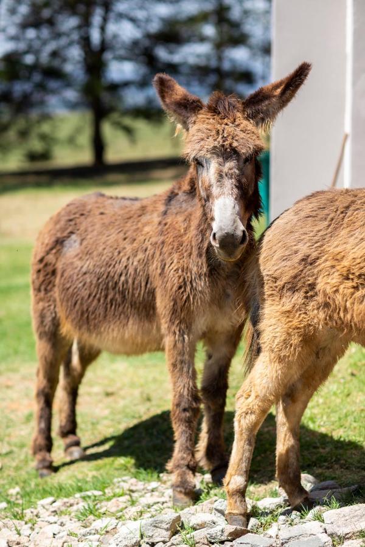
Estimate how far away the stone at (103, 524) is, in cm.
455.1
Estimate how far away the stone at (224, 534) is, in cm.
401.2
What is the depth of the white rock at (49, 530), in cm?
451.2
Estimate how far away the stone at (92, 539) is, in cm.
435.9
